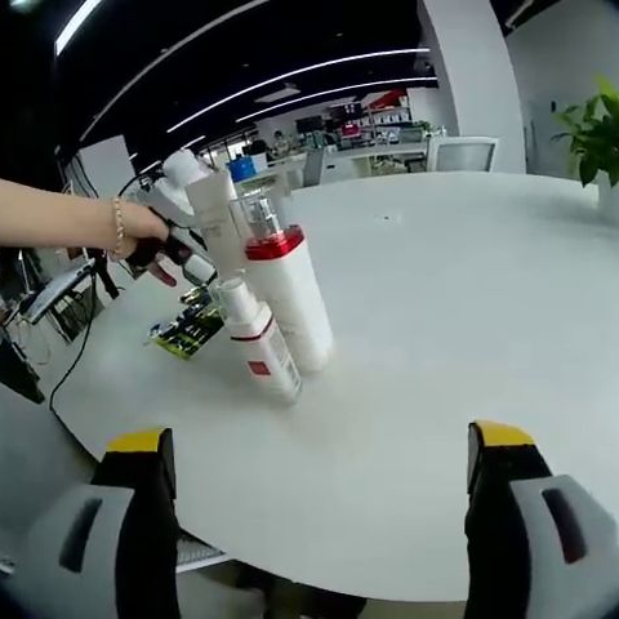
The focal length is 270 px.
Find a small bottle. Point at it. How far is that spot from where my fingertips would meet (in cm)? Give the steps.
Where the fingertips would meet: pixel (342, 420), depth ≈ 12.8 cm
Small bottle: pixel (252, 328), depth ≈ 17.4 cm
Ahead = object depth − fingertip depth = 17.4 − 12.8 = 4.6 cm
Right of the fingertips ≈ -5.6 cm
Down from the fingertips ≈ -4.3 cm
Distance = √(ahead² + right² + down²) = √(4.6² + (-5.6)² + (-4.3)²) = 8.4 cm
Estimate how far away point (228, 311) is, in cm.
16.9
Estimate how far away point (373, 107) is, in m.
4.445
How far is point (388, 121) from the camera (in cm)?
455.7
